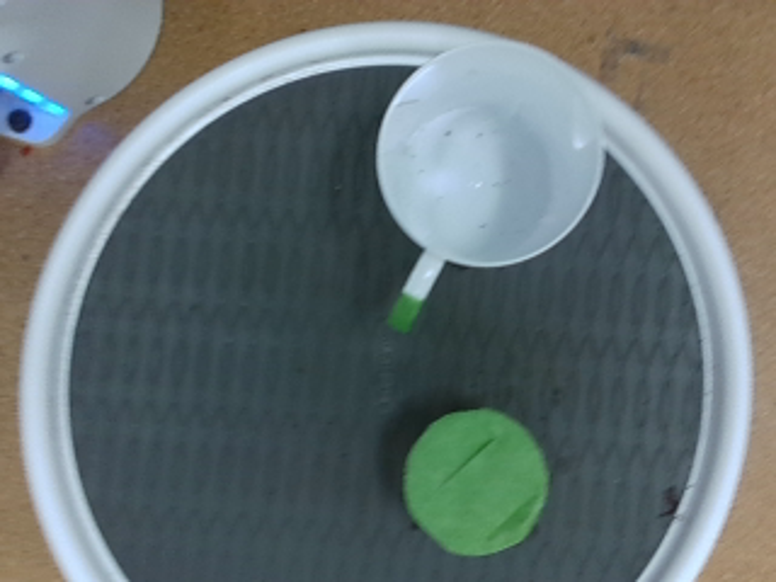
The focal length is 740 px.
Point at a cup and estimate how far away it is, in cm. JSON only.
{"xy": [493, 151], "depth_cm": 30.8}
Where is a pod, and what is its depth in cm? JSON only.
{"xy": [476, 476], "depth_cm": 27.6}
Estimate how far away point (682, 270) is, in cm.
31.8
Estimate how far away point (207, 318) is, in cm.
32.1
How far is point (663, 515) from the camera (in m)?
0.313
